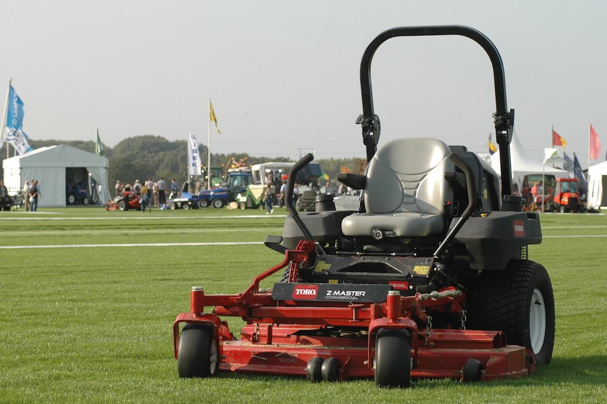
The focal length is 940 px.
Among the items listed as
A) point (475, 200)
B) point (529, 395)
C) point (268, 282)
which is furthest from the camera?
point (268, 282)

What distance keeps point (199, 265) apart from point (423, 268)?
31.5ft

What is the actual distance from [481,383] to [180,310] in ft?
16.1

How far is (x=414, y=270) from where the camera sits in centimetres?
680

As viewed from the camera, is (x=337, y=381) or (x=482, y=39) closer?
(x=337, y=381)

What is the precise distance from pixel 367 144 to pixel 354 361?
2.75 m

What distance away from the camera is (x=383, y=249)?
7.27 meters

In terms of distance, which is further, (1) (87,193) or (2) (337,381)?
(1) (87,193)

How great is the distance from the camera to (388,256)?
7.10 metres

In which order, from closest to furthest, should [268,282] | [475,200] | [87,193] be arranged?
[475,200] < [268,282] < [87,193]

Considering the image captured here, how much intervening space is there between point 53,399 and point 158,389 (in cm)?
64

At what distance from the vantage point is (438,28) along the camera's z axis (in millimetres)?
7855

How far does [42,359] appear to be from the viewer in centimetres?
711

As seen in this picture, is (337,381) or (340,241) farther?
(340,241)

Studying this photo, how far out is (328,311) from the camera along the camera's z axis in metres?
6.25

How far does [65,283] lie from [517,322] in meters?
7.87

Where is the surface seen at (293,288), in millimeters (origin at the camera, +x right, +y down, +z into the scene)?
(-71, 608, 6621)

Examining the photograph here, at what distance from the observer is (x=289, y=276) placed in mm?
7047

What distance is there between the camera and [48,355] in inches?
286

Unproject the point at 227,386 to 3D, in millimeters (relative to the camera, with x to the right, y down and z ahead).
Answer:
(-484, 1181, 6008)

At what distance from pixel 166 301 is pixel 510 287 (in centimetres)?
516

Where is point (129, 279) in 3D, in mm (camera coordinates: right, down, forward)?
(-2531, 1122, 13664)

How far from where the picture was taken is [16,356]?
7.23 meters
